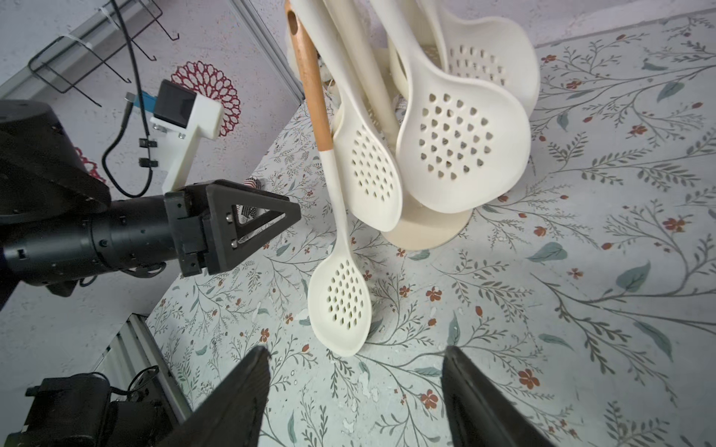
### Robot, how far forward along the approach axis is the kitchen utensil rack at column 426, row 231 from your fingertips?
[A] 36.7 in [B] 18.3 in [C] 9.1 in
C

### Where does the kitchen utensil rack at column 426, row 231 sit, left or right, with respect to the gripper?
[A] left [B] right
B

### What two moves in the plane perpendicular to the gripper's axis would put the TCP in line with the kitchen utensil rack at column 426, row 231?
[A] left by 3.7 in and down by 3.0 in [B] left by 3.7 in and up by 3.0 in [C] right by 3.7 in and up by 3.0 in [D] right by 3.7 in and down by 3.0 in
D

